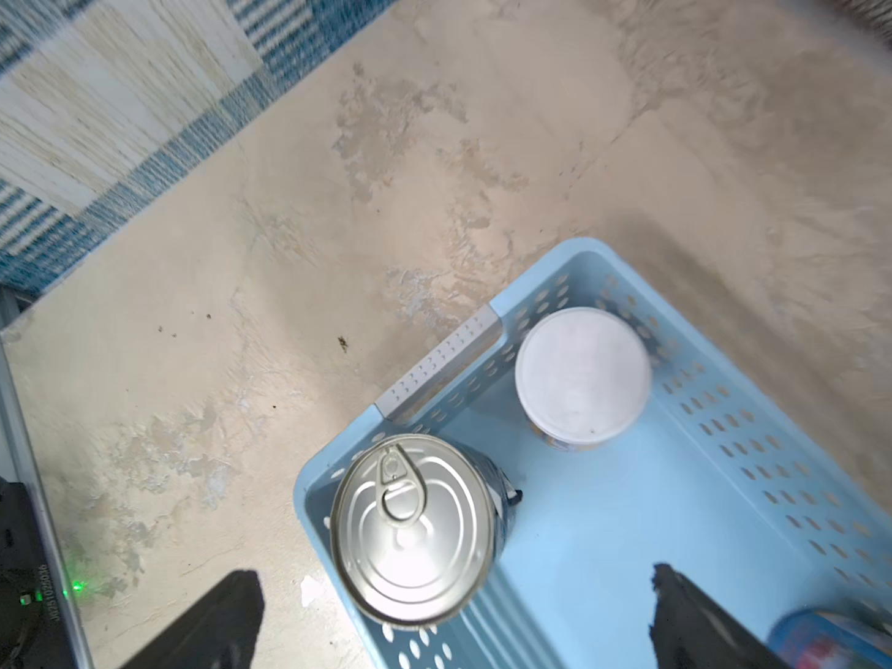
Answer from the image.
Query: Left or right: which way must the jaws travel to line up with the light-blue basket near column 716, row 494?
Result: right
Query: Would the light-blue basket remain out ahead of the end effector after it moves 7.5 inches forward? Write 1 for yes and 0 for no.
Result: 0
